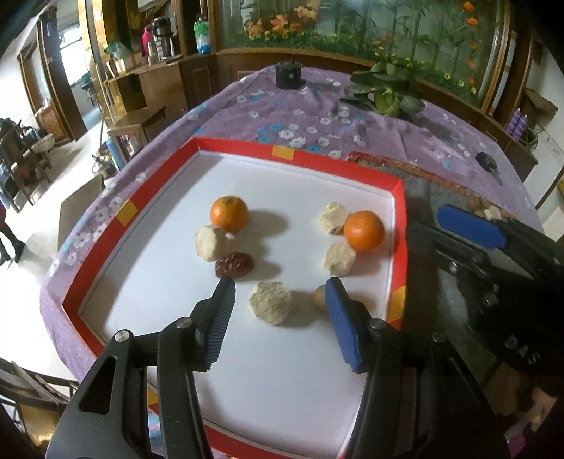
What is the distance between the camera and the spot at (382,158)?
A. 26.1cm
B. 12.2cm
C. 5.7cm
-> A
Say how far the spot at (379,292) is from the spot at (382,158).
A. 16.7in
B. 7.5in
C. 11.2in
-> B
